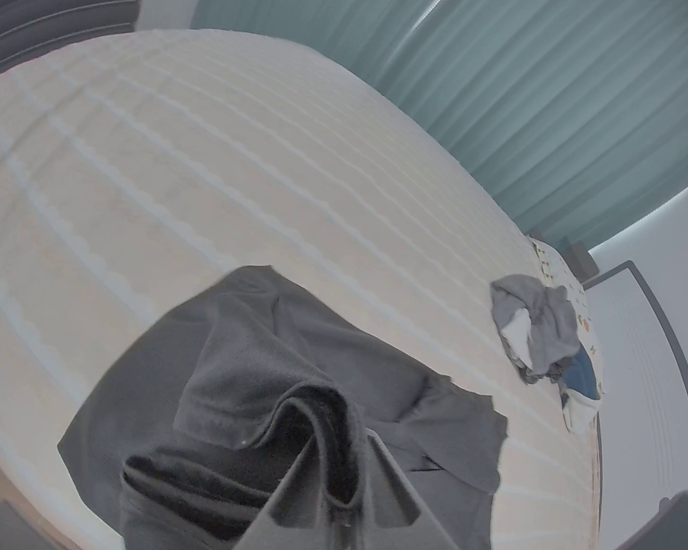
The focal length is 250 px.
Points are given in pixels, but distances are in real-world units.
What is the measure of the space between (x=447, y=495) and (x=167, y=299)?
0.32m

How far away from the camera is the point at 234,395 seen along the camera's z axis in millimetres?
126

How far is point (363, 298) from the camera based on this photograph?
0.28 metres

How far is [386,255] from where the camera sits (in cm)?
34.0

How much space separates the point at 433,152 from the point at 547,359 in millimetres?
816

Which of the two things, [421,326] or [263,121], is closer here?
[421,326]

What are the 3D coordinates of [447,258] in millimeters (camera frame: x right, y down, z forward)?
(193, -34, 441)

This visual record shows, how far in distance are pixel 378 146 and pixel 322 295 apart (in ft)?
1.55

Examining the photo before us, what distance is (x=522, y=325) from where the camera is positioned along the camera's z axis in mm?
401

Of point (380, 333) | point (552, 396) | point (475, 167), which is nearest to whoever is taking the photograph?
point (380, 333)

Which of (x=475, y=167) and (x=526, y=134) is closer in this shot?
(x=526, y=134)

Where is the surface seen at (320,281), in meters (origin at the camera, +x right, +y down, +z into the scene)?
(-0.024, 0.007, 0.257)

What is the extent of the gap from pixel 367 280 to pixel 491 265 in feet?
1.46

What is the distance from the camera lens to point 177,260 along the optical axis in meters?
0.19

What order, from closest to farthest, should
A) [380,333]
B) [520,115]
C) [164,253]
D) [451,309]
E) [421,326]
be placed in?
[164,253] → [380,333] → [421,326] → [451,309] → [520,115]

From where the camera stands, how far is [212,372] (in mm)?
130

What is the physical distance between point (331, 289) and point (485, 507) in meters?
0.33

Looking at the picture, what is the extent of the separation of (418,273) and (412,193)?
0.23 meters

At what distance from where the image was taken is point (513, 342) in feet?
1.27

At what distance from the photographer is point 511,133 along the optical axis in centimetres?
111.9

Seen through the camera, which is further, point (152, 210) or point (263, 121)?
point (263, 121)

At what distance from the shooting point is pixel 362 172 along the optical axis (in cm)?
43.6

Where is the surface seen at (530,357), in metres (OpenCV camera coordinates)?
(0.343, 0.141, 0.366)
